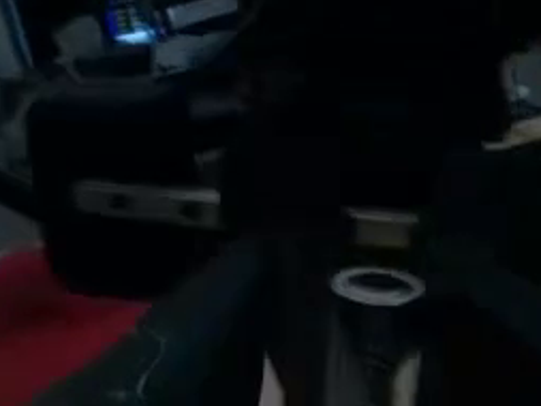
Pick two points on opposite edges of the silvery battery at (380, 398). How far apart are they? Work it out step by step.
True size ≈ 1.4 cm
Opposite edges: (326, 396), (414, 400)
Size in the image = sqrt((414 - 326)^2 + (400 - 396)^2) = 88 px
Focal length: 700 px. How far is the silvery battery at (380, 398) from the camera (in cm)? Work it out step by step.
Distance = focal length * true size / size in the image = 700 * 1.4 / 88 = 11.1 cm
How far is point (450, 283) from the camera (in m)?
0.09
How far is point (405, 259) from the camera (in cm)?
15.4
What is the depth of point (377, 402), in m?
0.11
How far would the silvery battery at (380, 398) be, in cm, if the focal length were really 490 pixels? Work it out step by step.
Distance = focal length * true size / size in the image = 490 * 1.4 / 88 = 7.8 cm
